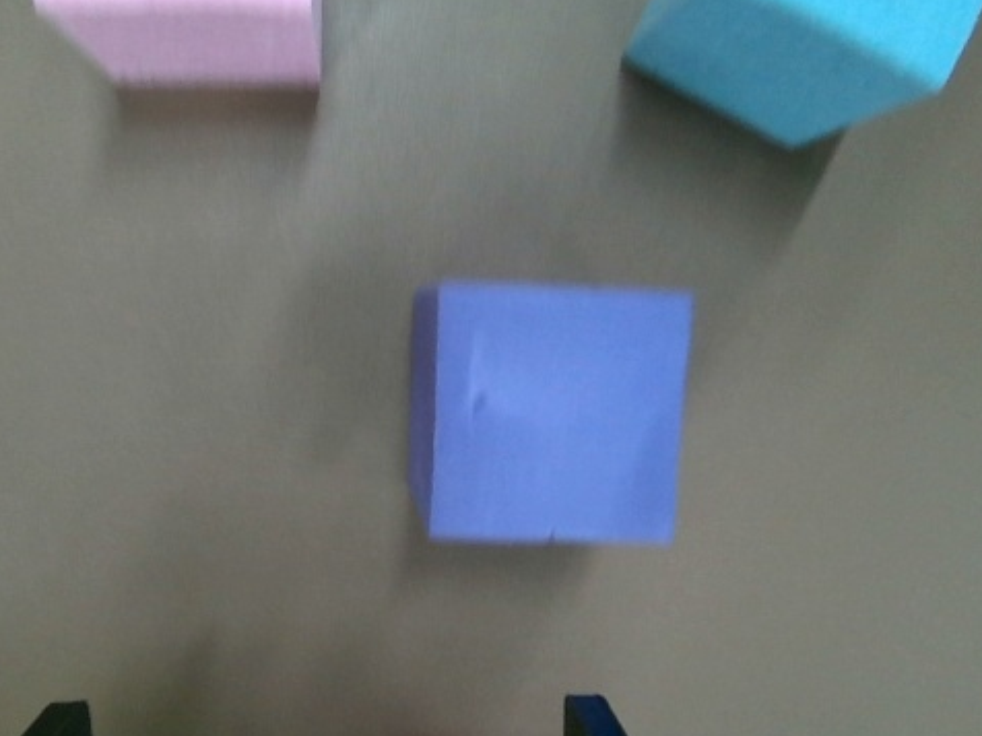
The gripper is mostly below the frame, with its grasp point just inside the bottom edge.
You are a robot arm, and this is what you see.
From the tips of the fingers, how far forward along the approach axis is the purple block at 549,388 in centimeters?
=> 3
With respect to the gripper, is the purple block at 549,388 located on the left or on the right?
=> right
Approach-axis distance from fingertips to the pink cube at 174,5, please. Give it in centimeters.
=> 3
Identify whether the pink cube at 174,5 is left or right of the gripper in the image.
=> left
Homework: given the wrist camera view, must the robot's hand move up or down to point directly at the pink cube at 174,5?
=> up
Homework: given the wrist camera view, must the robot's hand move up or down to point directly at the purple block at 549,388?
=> up
